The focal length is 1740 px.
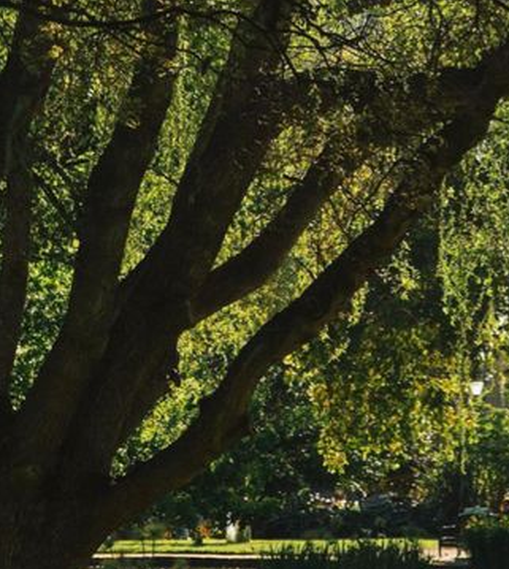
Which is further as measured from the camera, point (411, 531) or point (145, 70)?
point (411, 531)

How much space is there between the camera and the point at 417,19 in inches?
457

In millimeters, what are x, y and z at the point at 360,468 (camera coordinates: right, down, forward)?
(3214, 5567, 52398)

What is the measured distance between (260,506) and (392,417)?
2209 centimetres

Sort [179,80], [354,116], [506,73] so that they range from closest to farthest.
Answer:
[354,116] → [506,73] → [179,80]

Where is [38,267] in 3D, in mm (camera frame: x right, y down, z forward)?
(-3528, -280, 28677)

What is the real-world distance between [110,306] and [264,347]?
1114mm

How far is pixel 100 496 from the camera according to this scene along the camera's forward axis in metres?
12.3

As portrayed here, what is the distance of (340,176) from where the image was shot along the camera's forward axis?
33.6 ft

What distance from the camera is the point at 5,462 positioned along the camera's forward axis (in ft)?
40.2

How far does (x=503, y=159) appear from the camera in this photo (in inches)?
547

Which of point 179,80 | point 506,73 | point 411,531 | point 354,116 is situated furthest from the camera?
point 411,531

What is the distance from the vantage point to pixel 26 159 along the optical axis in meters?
12.5

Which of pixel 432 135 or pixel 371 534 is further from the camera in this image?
pixel 371 534

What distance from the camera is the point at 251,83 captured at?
11.0 metres

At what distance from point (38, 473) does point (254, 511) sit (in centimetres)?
3726

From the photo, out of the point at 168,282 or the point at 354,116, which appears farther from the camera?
the point at 168,282

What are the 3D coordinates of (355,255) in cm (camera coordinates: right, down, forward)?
(70, -20, 1199)

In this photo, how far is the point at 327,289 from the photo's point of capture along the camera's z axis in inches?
480

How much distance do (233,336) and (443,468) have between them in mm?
34586

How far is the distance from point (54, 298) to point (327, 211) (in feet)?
54.6

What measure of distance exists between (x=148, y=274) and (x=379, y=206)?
1718 mm

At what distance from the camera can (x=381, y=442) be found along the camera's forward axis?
92.8 feet
